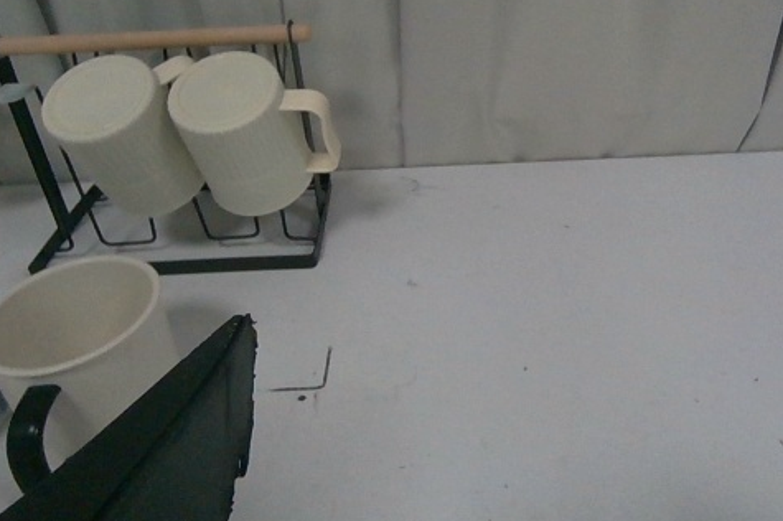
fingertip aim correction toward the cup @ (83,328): left 23.6 centimeters, then down 22.2 centimeters
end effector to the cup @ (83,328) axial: 22.9 centimeters
